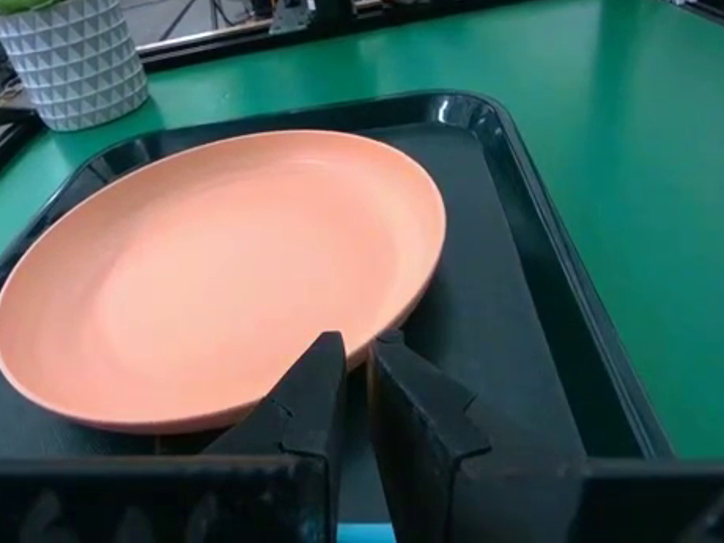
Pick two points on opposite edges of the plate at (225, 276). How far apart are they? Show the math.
True size ≈ 25.3 cm
Edges: (7, 377), (432, 180)
Size in the image = sqrt((432 - 7)^2 + (377 - 180)^2) = 468 px
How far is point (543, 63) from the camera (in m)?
0.553
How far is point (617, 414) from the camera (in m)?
0.198
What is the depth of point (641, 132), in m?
0.405
